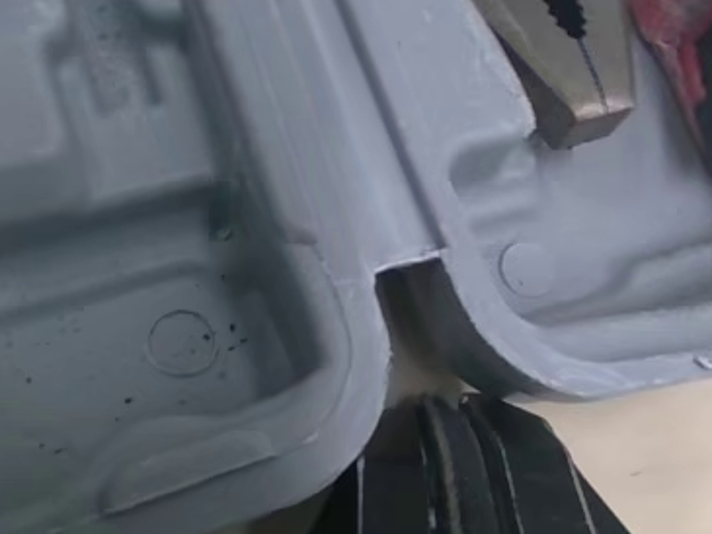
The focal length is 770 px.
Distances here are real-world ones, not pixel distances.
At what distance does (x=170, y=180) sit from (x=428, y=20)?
1.37 inches

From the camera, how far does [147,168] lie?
8.3 centimetres

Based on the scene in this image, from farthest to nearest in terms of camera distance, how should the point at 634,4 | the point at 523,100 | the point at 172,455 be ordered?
the point at 634,4, the point at 523,100, the point at 172,455

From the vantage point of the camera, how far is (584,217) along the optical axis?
0.351 ft

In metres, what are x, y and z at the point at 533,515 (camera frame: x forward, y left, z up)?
(0.065, -0.015, -0.022)

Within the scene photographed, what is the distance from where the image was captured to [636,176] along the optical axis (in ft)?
0.36

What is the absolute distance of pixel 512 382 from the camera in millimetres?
84

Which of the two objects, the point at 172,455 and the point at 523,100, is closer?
the point at 172,455

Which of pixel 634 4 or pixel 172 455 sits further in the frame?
pixel 634 4

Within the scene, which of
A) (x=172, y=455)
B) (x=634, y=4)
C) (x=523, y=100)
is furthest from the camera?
(x=634, y=4)

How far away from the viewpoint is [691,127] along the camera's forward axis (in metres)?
0.11

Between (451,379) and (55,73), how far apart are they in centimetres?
5.7

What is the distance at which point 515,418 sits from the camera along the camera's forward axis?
78 mm

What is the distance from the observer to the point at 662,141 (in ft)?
0.37

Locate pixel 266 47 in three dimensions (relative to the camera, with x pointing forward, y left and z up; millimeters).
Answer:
(84, 9, 23)

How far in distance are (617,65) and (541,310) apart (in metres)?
0.03

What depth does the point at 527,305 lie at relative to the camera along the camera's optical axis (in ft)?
0.32

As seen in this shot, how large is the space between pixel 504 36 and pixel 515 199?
21mm

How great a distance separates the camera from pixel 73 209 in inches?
3.19

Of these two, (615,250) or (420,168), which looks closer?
(420,168)

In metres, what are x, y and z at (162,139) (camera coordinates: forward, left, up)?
(0.084, 0.020, 0.013)

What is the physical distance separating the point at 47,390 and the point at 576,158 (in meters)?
0.07
